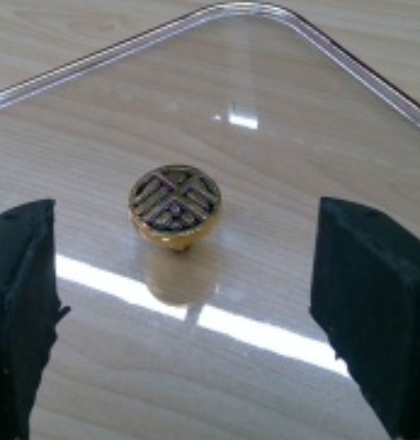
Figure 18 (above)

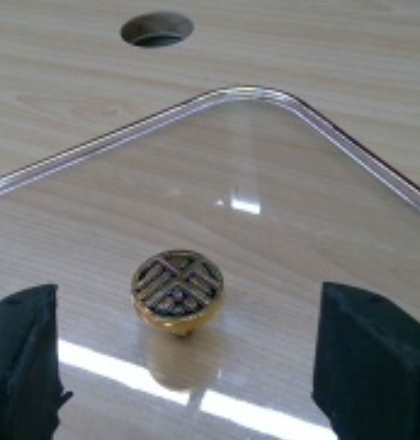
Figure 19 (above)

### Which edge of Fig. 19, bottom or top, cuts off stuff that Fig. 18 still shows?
bottom

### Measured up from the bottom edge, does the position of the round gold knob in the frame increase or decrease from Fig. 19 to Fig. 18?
increase

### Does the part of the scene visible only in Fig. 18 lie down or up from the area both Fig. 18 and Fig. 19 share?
down

